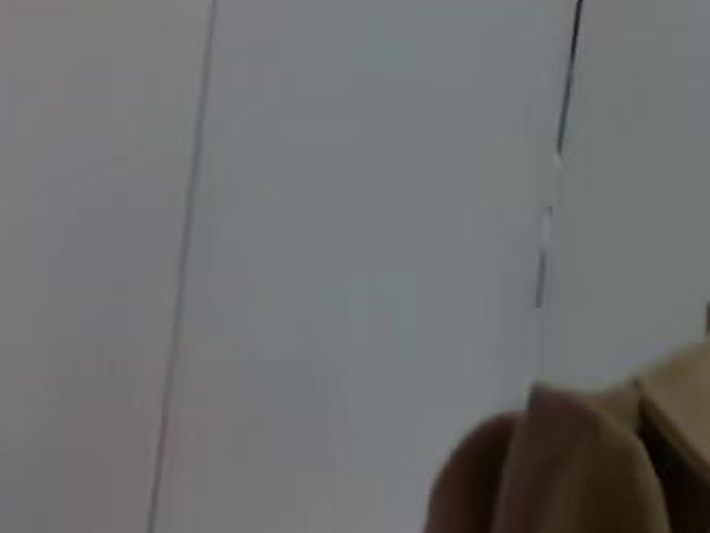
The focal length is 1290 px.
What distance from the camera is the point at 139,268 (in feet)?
1.940

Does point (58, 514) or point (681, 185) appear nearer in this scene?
point (58, 514)

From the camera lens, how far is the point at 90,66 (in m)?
0.545

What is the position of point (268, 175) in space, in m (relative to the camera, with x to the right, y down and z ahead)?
(-0.044, -0.047, 0.666)

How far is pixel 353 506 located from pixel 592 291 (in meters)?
0.275

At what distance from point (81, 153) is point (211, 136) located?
8.7cm

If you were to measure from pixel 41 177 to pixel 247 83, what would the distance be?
140 millimetres

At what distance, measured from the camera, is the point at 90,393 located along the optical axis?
1.891ft

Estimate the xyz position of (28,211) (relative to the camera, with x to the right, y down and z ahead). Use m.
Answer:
(-0.131, -0.022, 0.528)

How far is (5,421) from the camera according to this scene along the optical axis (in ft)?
1.760

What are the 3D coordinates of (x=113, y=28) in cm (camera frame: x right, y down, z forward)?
(-10.2, -10.1, 55.3)

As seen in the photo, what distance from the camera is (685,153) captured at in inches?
36.04

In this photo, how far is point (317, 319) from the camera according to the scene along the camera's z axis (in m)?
0.724

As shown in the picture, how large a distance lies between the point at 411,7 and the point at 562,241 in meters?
0.278

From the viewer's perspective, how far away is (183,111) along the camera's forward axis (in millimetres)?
600

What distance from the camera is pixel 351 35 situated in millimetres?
710

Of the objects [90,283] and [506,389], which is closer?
[90,283]

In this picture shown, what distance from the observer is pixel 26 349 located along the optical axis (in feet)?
1.774

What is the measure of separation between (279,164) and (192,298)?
0.293 ft

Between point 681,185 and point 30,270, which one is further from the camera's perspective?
point 681,185

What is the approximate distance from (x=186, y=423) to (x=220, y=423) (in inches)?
1.08
